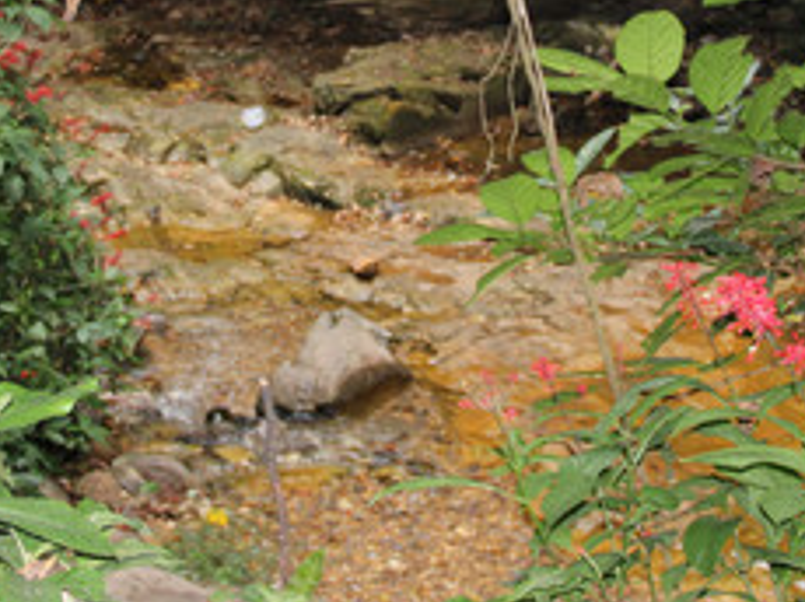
**Question:** What distance separates the gray stone near (337, 365) from the camera? Report lengths in metres.
**Answer:** 3.84 metres

